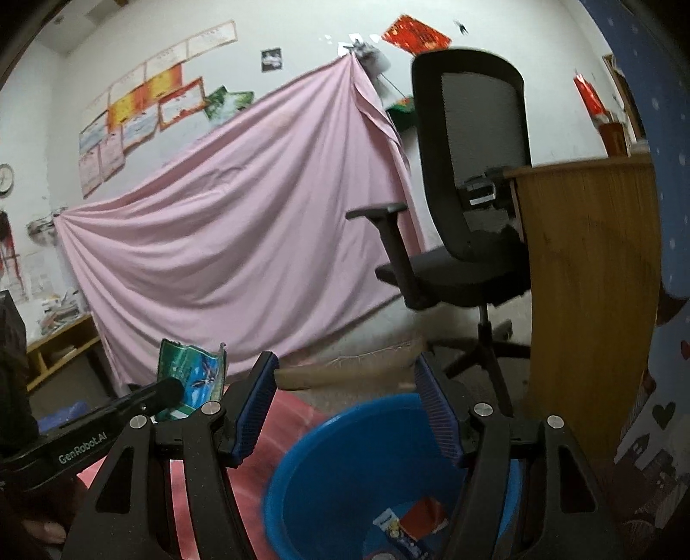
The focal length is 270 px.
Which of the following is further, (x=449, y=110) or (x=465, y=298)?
(x=465, y=298)

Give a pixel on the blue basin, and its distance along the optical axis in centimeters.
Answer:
(345,448), 30.7 centimeters

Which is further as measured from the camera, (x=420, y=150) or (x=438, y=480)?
(x=420, y=150)

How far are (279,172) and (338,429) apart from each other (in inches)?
37.45

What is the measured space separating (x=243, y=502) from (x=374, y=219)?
59.7 centimetres

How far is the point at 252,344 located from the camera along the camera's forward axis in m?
1.085

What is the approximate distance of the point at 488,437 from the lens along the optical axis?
0.062 metres

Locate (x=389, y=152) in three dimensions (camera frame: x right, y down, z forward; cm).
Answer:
(19.4, -55.8, 98.6)

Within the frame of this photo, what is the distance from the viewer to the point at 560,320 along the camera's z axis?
376 millimetres

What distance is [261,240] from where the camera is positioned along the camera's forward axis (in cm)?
102.9

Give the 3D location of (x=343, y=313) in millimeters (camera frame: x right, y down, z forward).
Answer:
(2, 111, 1130)

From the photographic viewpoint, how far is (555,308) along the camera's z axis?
38.8 centimetres

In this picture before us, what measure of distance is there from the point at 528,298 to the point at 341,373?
4.849ft

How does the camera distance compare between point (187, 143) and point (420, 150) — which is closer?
point (420, 150)

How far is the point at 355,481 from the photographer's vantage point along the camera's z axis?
0.311 m

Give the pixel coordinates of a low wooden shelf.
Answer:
[56,349]

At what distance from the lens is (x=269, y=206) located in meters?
0.991

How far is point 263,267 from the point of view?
1054 millimetres

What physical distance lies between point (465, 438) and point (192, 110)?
1407 mm
